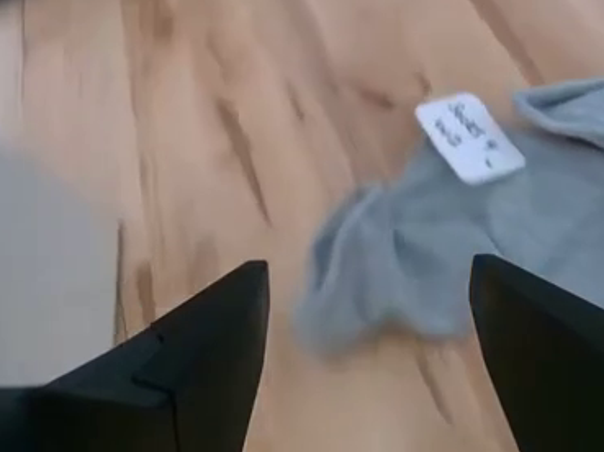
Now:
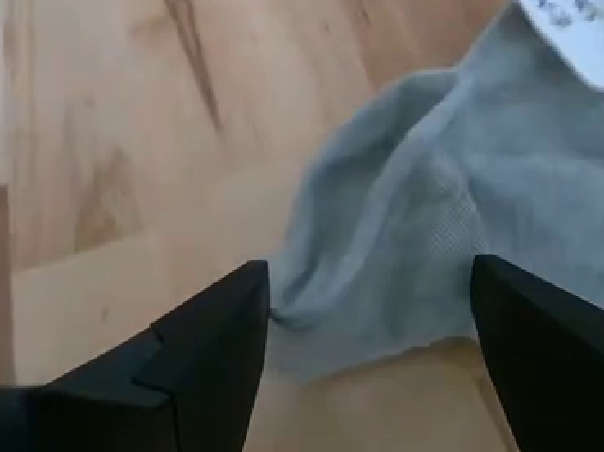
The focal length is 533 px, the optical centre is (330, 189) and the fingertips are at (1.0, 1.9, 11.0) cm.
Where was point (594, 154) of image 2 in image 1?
[477, 218]
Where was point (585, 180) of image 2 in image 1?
[468, 235]
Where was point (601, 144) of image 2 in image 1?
[481, 212]
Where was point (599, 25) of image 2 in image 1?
[482, 139]
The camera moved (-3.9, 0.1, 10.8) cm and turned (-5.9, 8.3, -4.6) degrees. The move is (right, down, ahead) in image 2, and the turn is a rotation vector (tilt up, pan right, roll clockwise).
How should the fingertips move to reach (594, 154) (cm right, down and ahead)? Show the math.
Match in image 1: (477, 218)
Lens distortion: small
With the camera's turn undone = (477, 218) rotated by (5.9, -8.3, 4.6) degrees = (396, 171)
Parallax in x = 396 - 594 = -198 px
Pixels from centre = 396 - 330 = 66 px
Depth = (focal length × move right - pixels from centre × move ahead) / parallax = (533 × (-3.9) - 66 × 10.8) / (-198) = (-2078.7 - 712.8) / (-198) = -2791.5 / (-198) = 14.1 cm
Right of the camera = (x - centre x) × depth / focal length = (594 - 330) × 14.1 / 533 = 7.0 cm
Down from the camera = (y - centre y) × depth / focal length = (154 - 189) × 14.1 / 533 = -0.9 cm
Offset = (right, down, depth) - fingertips = (7.0, -0.9, 14.1) - (1.0, 1.9, 11.0) = (6.0, -2.8, 3.1) cm
Would the fingertips close on that exact spot? no
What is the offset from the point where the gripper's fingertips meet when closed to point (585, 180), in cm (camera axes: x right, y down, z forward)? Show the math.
Match in image 1: (468, 235)
Lens distortion: small
With the camera's turn undone = (468, 235) rotated by (5.9, -8.3, 4.6) degrees = (386, 187)
Parallax in x = 386 - 585 = -199 px
Pixels from centre = 386 - 330 = 56 px
Depth = (focal length × move right - pixels from centre × move ahead) / parallax = (533 × (-3.9) - 56 × 10.8) / (-199) = (-2078.7 - 604.8) / (-199) = -2683.5 / (-199) = 13.5 cm
Right of the camera = (x - centre x) × depth / focal length = (585 - 330) × 13.5 / 533 = 6.5 cm
Down from the camera = (y - centre y) × depth / focal length = (180 - 189) × 13.5 / 533 = -0.2 cm
Offset = (right, down, depth) - fingertips = (6.5, -0.2, 13.5) - (1.0, 1.9, 11.0) = (5.5, -2.1, 2.5) cm
Would the fingertips close on that exact spot? no
